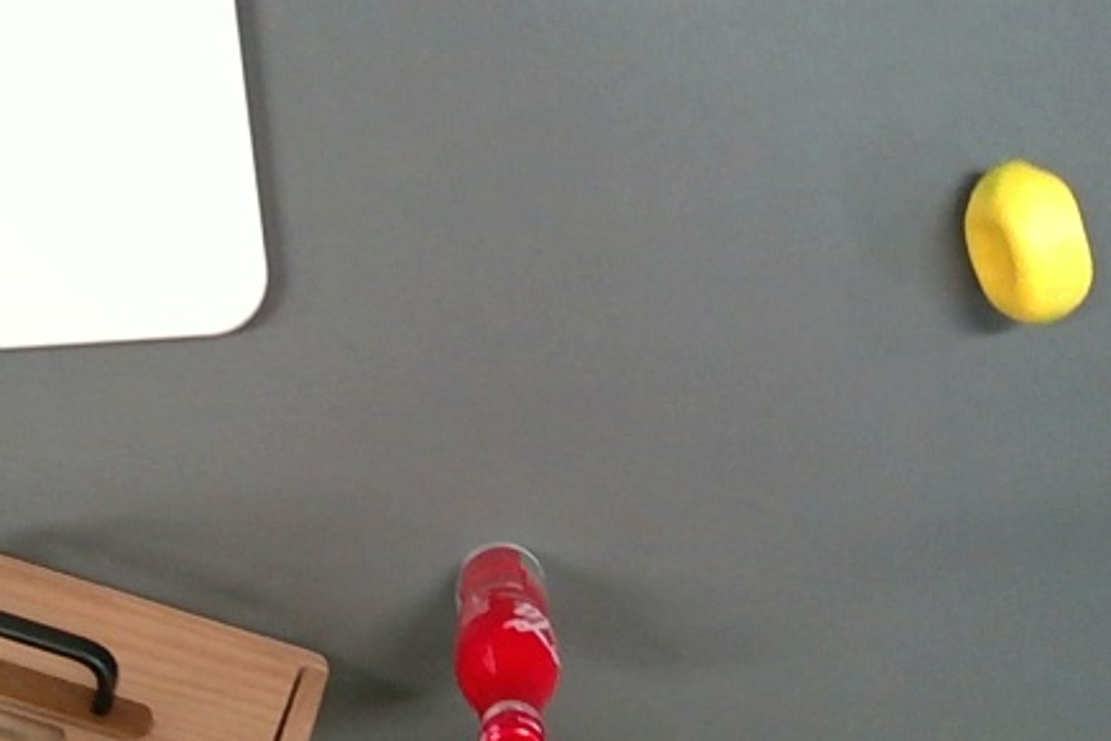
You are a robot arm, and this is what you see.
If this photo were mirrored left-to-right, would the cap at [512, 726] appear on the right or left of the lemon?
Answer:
right
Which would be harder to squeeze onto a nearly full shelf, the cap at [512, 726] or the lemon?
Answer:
the lemon
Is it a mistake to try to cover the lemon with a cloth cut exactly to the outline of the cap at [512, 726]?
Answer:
yes
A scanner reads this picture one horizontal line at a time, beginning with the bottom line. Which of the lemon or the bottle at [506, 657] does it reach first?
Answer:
the bottle
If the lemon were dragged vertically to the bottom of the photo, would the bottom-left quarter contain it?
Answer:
no
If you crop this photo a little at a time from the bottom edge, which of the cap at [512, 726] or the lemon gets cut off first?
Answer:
the cap
